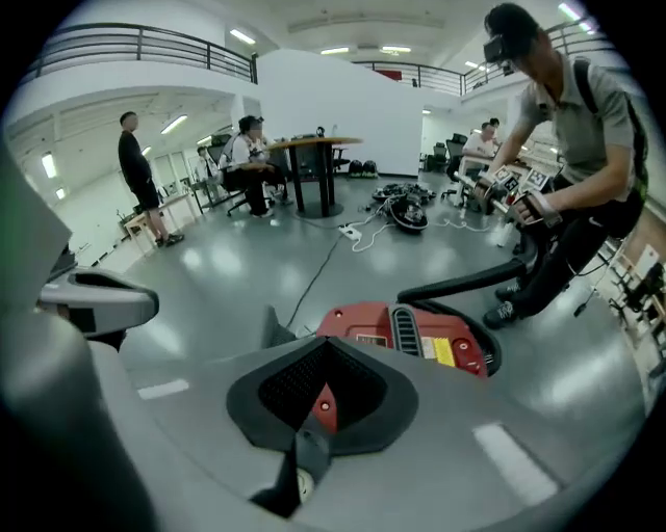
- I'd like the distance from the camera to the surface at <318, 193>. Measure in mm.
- Approximately 2262 millimetres.
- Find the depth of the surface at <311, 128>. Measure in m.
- Approximately 2.842 metres.
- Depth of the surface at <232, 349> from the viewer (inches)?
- Approximately 21.3 inches.
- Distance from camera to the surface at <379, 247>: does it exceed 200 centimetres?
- No.
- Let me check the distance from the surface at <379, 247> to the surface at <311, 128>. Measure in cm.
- Approximately 345.2 centimetres.
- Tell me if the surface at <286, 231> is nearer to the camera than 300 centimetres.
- Yes.
